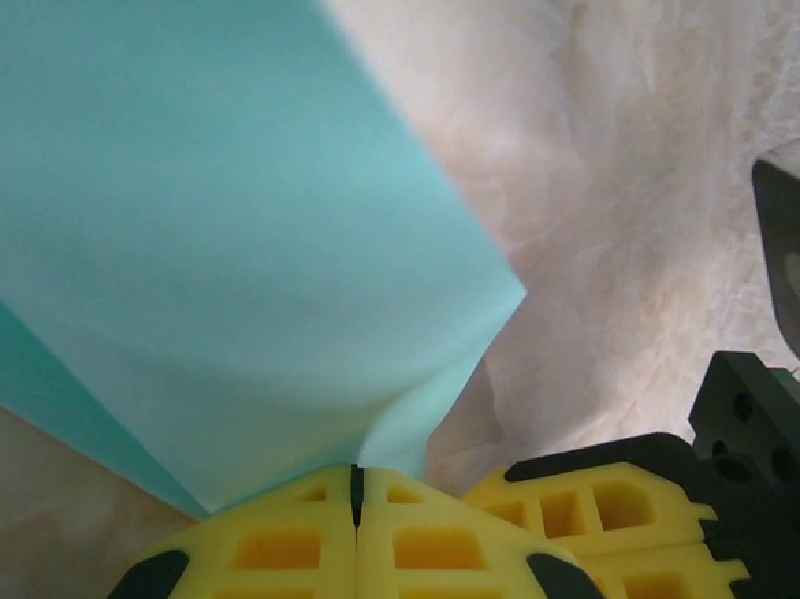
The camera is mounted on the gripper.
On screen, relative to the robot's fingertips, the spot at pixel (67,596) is lower.
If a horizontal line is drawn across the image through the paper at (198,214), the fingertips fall below it.
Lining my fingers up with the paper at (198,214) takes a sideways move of 2.0 centimetres left.
